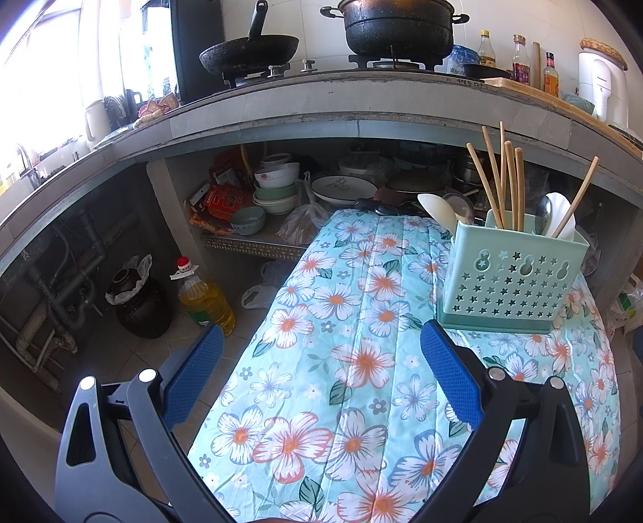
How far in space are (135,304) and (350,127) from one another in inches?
36.21

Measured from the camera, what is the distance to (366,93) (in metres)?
0.304

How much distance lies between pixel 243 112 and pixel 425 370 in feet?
1.586

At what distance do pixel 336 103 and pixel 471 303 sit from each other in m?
0.338

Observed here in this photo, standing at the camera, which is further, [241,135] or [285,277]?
[285,277]

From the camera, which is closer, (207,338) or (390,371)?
(207,338)

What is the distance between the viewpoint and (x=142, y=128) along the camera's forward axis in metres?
0.460

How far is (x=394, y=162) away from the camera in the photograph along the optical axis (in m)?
0.745

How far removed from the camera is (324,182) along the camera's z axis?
0.753 meters

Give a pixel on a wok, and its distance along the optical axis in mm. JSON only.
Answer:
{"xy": [249, 50], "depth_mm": 434}

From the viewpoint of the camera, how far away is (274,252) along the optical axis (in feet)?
2.286

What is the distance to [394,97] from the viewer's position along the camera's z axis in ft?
0.961

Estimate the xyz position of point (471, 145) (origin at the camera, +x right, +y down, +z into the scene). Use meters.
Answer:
(0.178, -0.132, 0.237)

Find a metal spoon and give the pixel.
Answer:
(542, 211)

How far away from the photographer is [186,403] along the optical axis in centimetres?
6.3

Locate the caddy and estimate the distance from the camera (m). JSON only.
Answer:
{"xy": [510, 281], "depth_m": 0.220}

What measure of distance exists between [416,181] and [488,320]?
1.554 ft

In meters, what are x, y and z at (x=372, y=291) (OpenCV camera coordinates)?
(0.068, 0.048, 0.333)

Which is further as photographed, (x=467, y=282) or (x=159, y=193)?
(x=159, y=193)

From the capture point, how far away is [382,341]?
10.70 inches

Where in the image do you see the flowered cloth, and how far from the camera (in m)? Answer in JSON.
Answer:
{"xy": [353, 362], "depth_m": 0.253}
